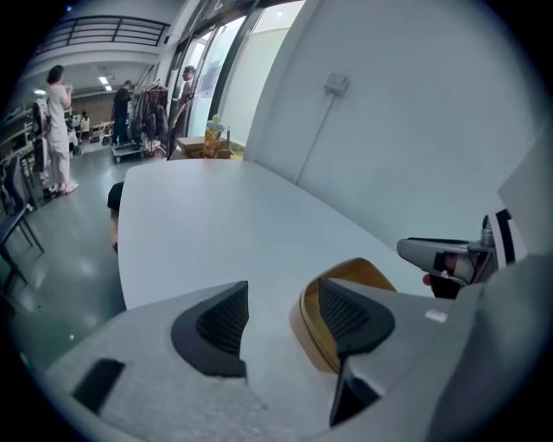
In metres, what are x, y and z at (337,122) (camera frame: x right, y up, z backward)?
(0.253, 0.418, -0.465)

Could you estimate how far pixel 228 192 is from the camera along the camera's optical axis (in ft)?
1.163

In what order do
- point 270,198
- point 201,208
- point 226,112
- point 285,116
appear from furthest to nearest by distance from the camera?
point 226,112 → point 285,116 → point 270,198 → point 201,208

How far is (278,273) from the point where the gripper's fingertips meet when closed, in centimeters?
9.7

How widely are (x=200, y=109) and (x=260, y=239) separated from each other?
2.113m

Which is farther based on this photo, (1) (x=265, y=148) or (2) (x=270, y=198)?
(1) (x=265, y=148)

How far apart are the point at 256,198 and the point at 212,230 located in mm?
181

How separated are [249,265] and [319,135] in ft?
1.988

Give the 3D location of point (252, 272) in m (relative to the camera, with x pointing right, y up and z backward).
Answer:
(-0.040, -0.083, -0.185)

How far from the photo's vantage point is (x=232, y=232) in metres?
0.236

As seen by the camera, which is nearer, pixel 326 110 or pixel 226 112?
pixel 326 110

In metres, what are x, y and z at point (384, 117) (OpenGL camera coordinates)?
(0.422, 0.403, -0.358)

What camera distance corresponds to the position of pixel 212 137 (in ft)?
1.719

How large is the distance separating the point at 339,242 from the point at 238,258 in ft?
0.863

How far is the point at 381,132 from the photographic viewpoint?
38.8 centimetres

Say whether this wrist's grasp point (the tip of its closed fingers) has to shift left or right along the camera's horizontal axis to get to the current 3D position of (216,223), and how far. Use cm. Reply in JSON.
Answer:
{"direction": "left", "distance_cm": 13.3}

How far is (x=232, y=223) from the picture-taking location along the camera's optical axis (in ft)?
0.846

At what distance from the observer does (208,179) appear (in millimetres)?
377

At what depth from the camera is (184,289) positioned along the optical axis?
12.8 centimetres

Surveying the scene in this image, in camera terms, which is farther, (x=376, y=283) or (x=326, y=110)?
(x=326, y=110)

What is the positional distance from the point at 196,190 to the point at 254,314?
0.320m

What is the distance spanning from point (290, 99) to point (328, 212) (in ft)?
1.934

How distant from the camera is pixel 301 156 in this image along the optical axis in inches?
23.59

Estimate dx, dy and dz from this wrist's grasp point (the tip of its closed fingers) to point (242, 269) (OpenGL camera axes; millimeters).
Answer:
(-64, -25, -73)

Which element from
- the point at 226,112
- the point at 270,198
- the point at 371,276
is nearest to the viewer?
the point at 371,276

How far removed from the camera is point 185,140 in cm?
59.8

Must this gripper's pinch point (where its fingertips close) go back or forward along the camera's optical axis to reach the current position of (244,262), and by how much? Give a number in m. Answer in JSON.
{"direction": "forward", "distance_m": 0.084}
